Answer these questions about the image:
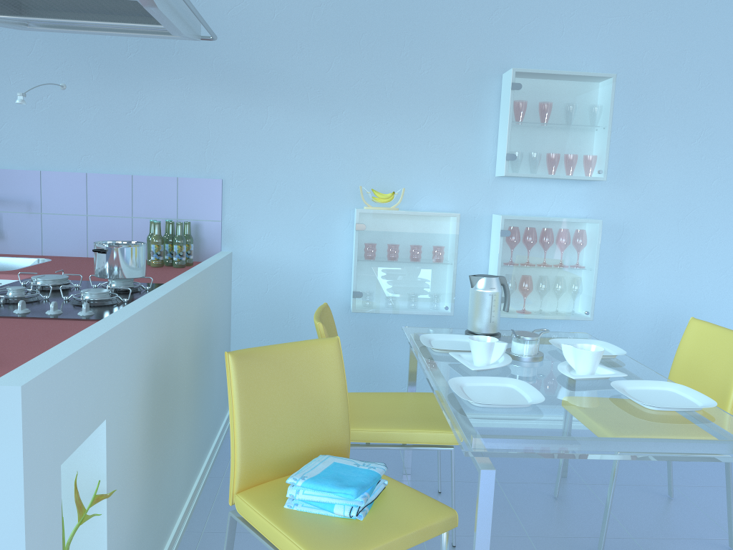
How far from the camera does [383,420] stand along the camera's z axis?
6.68 ft

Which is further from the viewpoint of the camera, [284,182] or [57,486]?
[284,182]

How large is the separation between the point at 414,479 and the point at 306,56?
1828 mm

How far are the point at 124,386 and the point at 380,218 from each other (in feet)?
5.04

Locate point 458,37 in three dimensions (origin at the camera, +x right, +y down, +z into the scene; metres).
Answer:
(0.41, -1.05, 2.80)

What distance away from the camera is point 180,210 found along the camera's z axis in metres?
2.82

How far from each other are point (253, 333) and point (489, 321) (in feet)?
3.80

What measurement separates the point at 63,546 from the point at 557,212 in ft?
7.85

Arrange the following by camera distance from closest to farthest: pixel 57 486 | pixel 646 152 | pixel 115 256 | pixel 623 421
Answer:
pixel 57 486 < pixel 623 421 < pixel 115 256 < pixel 646 152

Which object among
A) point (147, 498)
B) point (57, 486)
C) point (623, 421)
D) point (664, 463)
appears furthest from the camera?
point (664, 463)

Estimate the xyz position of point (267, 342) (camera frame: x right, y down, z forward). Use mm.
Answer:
(-458, 313, 2934)

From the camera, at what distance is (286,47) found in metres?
2.76

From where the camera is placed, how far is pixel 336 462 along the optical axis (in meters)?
1.55

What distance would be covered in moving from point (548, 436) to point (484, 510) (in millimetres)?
220

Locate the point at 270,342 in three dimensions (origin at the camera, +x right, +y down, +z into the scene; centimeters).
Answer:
(-44, 31, 293)

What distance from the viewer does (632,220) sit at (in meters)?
2.95

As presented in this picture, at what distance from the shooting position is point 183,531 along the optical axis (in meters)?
2.00

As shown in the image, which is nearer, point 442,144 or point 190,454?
point 190,454

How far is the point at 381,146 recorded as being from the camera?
9.32 feet

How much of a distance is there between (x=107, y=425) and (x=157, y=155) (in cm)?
176

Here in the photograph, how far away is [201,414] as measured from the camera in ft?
7.51

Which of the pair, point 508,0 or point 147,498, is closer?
point 147,498

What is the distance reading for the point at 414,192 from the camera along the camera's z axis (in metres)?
2.88
